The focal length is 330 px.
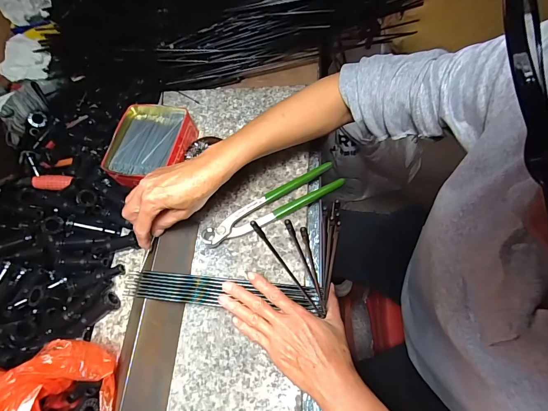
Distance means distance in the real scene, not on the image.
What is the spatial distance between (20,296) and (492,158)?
53.5cm

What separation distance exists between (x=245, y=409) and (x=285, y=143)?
0.988 ft

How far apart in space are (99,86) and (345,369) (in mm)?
601

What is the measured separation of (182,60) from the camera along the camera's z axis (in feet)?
1.868

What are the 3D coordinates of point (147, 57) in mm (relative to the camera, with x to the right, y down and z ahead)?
(-215, -252, 560)

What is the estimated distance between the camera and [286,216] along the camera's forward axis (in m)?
0.441

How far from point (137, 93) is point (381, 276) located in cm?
54.7

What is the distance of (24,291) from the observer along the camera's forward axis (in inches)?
16.36

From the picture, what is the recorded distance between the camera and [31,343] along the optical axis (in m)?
0.382

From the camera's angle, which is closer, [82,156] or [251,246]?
[251,246]

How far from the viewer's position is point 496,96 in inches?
9.85

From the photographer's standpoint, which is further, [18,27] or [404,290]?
[18,27]

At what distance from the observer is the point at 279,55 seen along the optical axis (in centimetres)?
58.8

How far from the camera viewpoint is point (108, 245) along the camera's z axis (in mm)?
440

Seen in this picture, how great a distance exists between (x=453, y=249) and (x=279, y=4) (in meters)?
0.476

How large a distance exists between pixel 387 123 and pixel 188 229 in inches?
11.03

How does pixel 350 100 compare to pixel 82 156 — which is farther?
pixel 82 156

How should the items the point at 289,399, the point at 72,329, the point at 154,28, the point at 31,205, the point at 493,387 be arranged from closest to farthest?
the point at 493,387 → the point at 289,399 → the point at 72,329 → the point at 31,205 → the point at 154,28

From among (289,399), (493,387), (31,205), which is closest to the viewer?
(493,387)

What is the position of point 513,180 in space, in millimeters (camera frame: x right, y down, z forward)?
(175, -18, 240)

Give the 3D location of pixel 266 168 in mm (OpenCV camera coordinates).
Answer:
(-10, -54, 477)

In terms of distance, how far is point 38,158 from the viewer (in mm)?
500

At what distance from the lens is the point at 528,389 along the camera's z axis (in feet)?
0.730
